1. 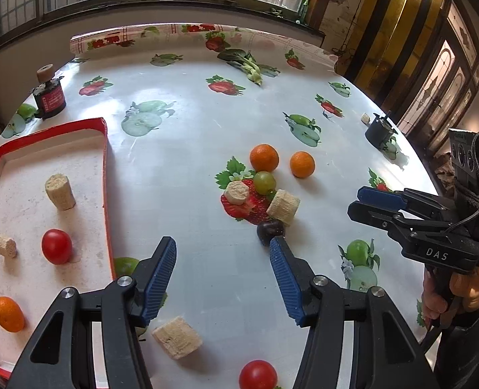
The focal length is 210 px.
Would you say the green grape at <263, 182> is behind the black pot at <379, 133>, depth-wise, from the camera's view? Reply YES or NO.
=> NO.
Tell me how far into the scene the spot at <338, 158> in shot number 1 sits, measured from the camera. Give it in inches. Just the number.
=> 12.8
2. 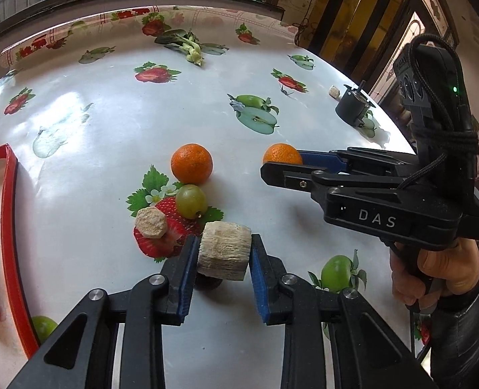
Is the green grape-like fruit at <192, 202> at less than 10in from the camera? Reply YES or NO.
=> YES.
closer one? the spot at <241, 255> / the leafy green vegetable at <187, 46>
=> spot at <241, 255>
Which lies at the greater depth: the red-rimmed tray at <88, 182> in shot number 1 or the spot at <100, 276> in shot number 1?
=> red-rimmed tray at <88, 182> in shot number 1
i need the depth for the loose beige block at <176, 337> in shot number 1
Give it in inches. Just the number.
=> 4.7
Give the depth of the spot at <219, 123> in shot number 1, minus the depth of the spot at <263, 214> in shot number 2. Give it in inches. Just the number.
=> 4.2
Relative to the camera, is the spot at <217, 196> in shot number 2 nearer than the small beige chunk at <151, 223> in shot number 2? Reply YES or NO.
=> NO.
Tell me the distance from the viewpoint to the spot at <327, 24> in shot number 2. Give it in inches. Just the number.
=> 36.9
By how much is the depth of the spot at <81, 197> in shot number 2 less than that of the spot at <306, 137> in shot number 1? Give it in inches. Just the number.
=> 7.4
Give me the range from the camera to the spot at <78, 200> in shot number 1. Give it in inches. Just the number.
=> 6.8
